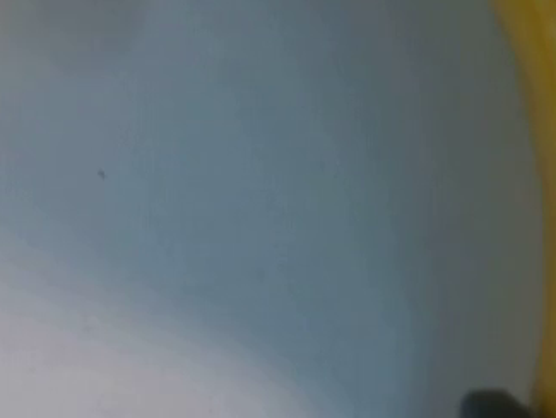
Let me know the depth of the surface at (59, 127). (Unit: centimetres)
13.6
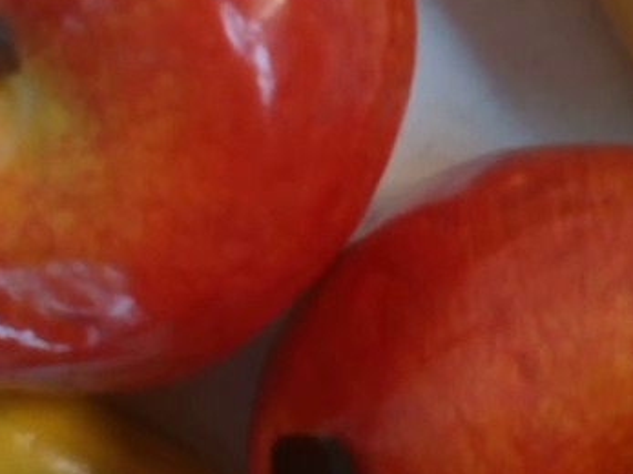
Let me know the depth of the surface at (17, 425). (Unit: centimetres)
15.3
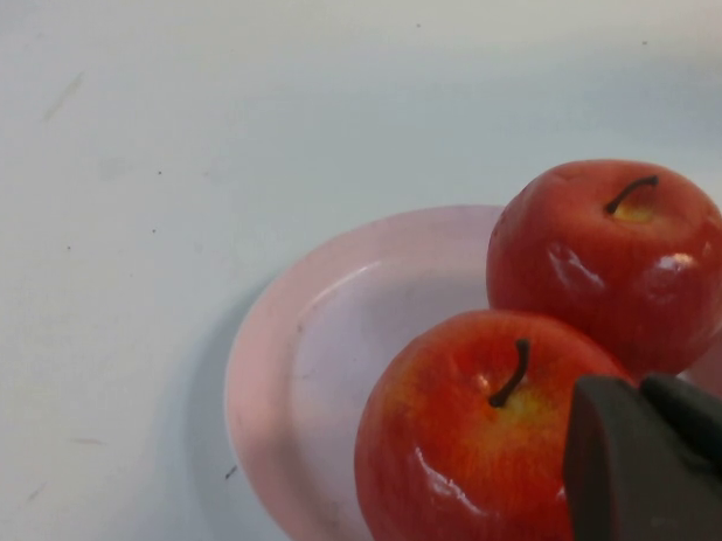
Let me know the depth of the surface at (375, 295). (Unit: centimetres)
31.5
